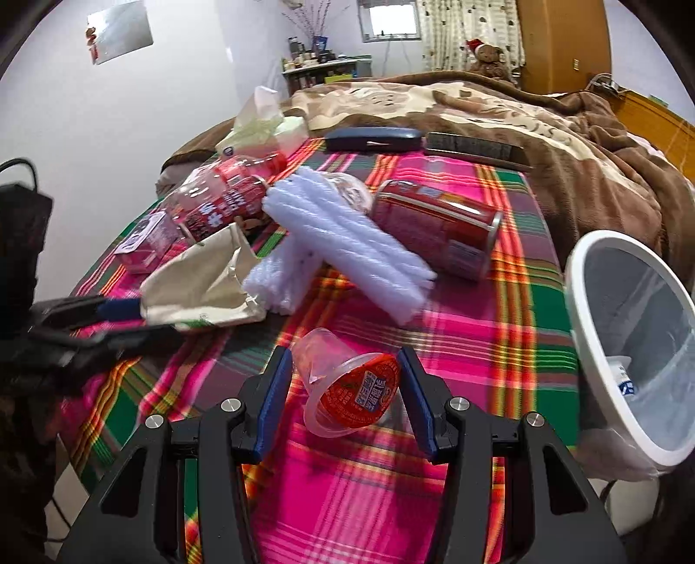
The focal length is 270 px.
| deeper object, the point at (220,124) vs the point at (353,258) | point at (220,124) |
| deeper object, the point at (151,174) vs the point at (493,103) | point at (151,174) |
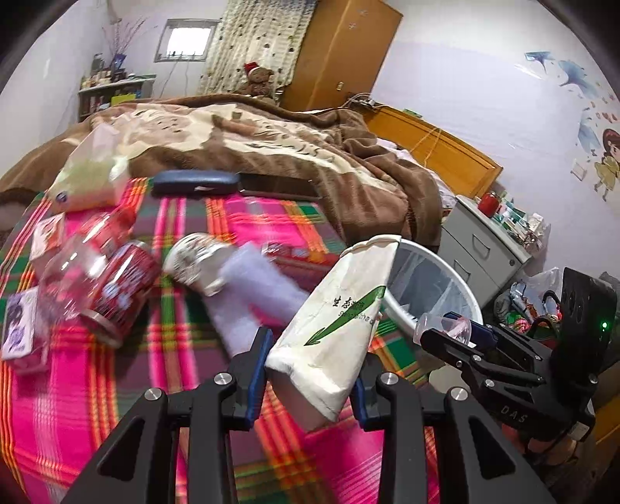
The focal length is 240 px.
| deeper object, the point at (145,238) vs the point at (262,117) | point at (262,117) |
| deeper object, the point at (324,450) vs the point at (454,163) | point at (454,163) |
